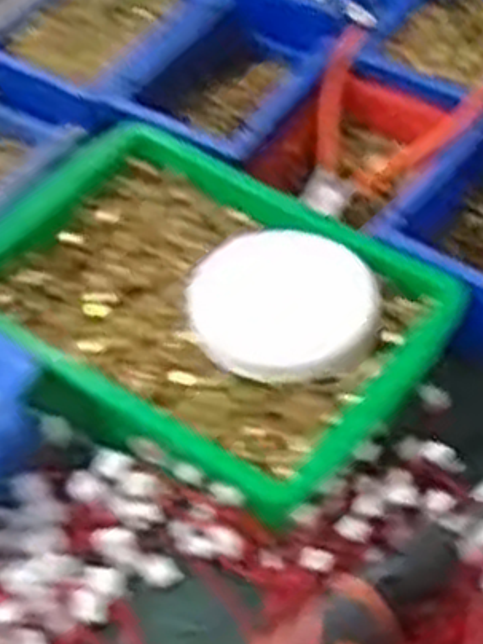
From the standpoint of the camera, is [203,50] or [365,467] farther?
[203,50]

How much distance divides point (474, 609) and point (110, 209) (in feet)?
1.059

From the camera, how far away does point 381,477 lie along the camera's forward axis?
581 mm

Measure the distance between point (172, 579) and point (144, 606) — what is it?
20 millimetres

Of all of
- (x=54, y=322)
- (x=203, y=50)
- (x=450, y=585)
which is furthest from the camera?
(x=203, y=50)

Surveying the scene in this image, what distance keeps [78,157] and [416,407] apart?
0.251m

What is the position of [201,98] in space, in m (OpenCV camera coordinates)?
(-0.026, -0.151, 0.797)

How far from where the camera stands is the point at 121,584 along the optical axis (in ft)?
1.899

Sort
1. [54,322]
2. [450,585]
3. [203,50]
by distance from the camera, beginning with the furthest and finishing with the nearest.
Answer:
[203,50]
[54,322]
[450,585]

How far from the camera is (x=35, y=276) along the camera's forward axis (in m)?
0.664

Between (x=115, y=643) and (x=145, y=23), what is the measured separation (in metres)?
0.443

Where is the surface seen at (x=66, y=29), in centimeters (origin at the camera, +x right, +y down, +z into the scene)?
(-11.5, -19.2, 78.9)

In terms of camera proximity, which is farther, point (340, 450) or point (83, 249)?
point (83, 249)

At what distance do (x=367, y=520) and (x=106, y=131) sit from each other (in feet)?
0.974

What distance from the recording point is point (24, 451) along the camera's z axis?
648mm

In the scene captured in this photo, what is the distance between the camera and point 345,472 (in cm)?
58.2

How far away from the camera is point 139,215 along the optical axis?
0.702 meters

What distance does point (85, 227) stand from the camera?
2.274ft

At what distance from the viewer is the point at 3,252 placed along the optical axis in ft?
2.198

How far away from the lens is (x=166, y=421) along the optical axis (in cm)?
57.2

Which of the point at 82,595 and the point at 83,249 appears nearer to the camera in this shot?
the point at 82,595

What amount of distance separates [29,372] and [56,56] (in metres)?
0.274

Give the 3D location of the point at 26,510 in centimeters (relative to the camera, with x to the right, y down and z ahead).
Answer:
(-11.3, 10.0, 60.7)
